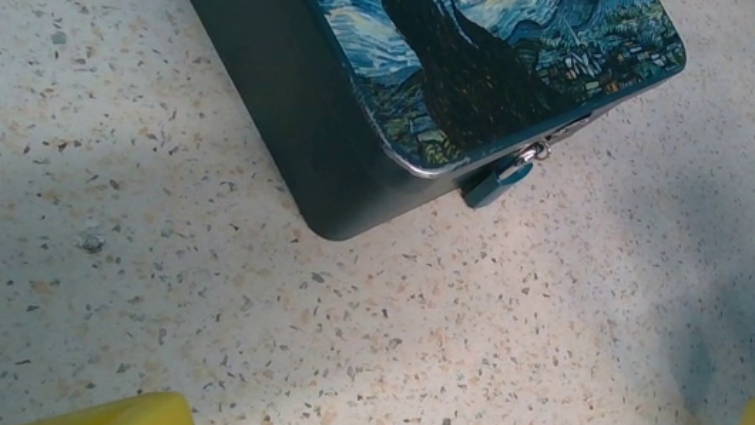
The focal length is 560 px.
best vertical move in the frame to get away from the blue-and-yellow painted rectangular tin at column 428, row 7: down
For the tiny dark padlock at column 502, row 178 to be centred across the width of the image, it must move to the left.
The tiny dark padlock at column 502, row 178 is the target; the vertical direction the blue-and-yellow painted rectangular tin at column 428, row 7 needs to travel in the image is down.
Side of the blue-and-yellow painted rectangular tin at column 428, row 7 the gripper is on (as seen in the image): right
